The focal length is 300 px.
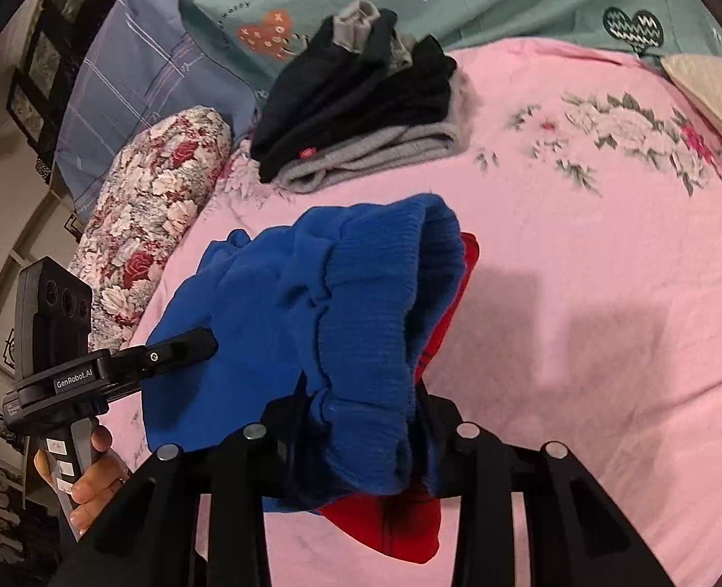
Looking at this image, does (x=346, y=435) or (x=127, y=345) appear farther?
(x=127, y=345)

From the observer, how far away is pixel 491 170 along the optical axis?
0.930 feet

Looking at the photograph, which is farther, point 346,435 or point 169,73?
point 169,73

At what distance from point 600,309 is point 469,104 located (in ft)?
1.09

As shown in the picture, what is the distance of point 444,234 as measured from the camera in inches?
4.61

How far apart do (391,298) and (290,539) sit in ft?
0.65

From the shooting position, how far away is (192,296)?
167mm

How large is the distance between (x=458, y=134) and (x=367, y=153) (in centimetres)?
11.4

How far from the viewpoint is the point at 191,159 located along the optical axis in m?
0.55

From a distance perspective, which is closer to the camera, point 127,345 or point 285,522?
point 285,522

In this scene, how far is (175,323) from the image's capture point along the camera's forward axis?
0.17 metres

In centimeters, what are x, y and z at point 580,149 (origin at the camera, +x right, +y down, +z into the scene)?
(24.4, -16.3, 24.1)

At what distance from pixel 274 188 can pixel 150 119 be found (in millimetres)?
703

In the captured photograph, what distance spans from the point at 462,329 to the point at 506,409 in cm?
6.9

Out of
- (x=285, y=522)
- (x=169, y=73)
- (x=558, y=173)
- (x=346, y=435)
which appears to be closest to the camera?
(x=346, y=435)

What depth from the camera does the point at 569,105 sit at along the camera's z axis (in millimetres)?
271

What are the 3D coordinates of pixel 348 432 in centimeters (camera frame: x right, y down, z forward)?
(-0.4, 4.3, 8.6)

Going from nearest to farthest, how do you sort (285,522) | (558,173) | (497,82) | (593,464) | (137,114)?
(593,464) → (285,522) → (558,173) → (497,82) → (137,114)

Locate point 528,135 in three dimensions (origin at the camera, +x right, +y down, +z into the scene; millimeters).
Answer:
(197, -188, 282)

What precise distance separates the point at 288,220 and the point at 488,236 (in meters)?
0.27

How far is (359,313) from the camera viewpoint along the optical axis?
3.71 inches

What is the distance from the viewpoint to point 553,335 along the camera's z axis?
0.18 metres

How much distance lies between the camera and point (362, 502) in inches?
3.91
